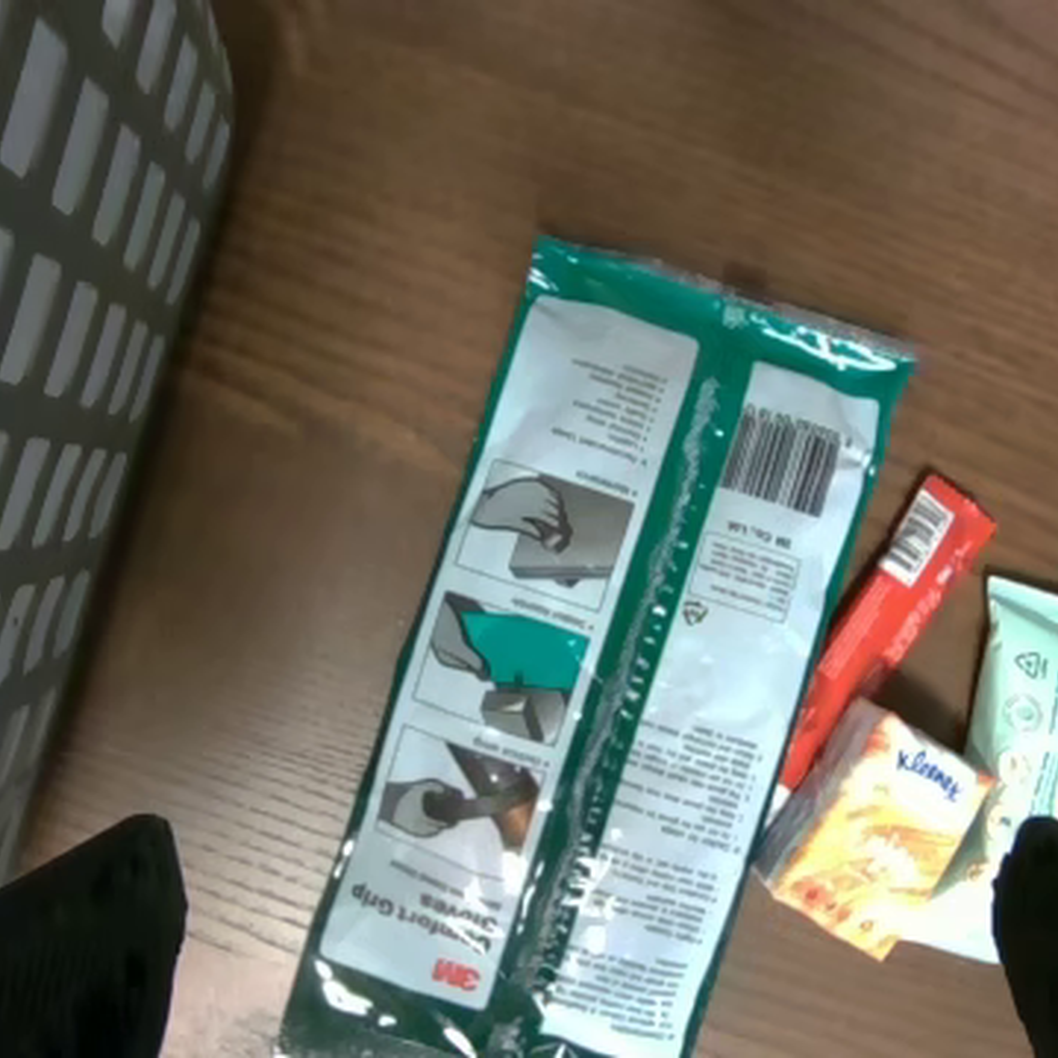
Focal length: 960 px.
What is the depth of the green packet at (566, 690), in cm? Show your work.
Physical size: about 13.2 cm
Edge pixels: (408, 639), (780, 760)
Size in pixels = sqrt((780 - 408)^2 + (760 - 639)^2) = 391 px
Distance from the camera = focal length * physical size / size in pixels = 960 * 13.2 / 391 = 32.4 cm
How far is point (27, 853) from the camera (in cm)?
32.5
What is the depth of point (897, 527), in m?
0.341
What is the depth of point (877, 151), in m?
0.352
